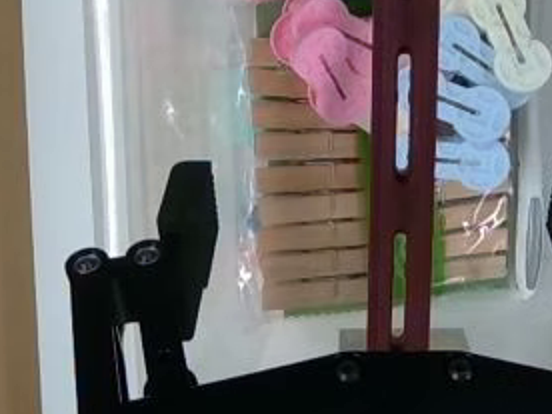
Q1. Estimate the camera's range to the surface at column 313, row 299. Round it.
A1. ~0.40 m

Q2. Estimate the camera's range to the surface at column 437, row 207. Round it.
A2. ~0.38 m

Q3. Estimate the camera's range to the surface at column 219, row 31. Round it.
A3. ~0.36 m

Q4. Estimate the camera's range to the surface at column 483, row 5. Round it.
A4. ~0.34 m

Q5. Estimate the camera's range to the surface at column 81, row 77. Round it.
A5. ~0.42 m

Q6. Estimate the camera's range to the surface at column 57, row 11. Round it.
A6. ~0.41 m

